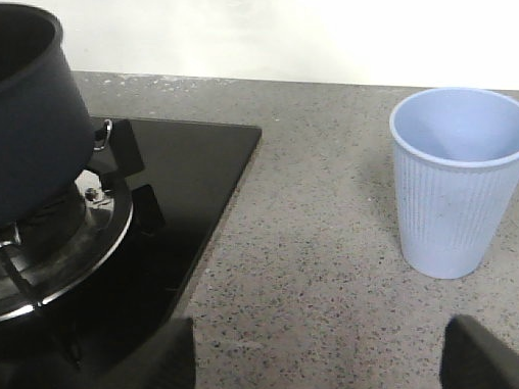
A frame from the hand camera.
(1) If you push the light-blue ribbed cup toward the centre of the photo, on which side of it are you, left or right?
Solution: right
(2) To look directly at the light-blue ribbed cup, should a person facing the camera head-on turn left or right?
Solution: left
